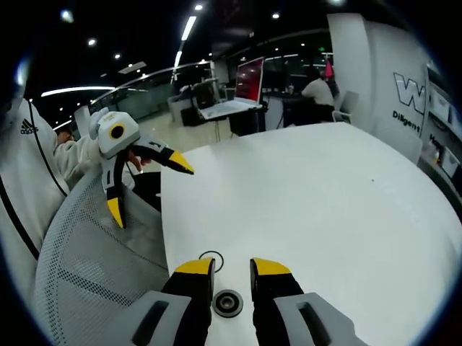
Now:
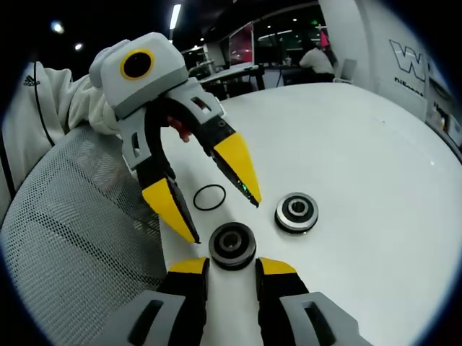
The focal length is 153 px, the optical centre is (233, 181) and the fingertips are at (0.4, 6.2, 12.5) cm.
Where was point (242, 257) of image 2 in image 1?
[235, 312]
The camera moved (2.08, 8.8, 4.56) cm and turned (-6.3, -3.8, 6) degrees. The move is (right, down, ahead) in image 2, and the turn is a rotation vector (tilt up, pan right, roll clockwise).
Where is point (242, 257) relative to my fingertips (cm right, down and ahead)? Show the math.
Same point in image 1: (235, 312)
Lens distortion: too large to triangulate
Depth ≈ 11.2 cm
Right of the camera ≈ 0.7 cm
Down from the camera ≈ 6.1 cm
From the fingertips = (right, down, depth) - fingertips = (0.7, 6.1, 11.2) - (0.4, 6.2, 12.5) = (0.3, -0.1, -1.3) cm
Between the fingers? yes
